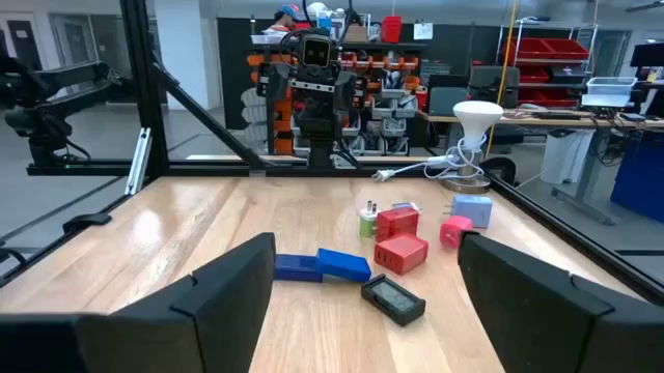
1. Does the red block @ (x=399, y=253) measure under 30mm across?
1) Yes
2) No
2
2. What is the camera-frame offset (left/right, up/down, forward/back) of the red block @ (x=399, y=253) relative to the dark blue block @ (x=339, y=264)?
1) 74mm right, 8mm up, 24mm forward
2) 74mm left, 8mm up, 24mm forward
1
